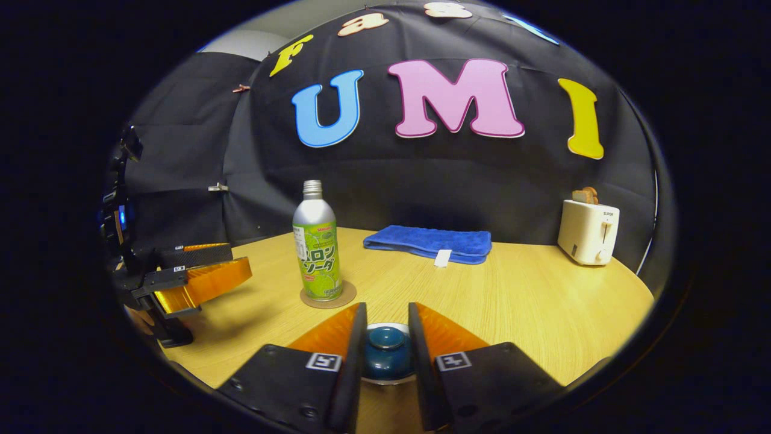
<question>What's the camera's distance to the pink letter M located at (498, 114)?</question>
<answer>Approx. 0.387m.</answer>
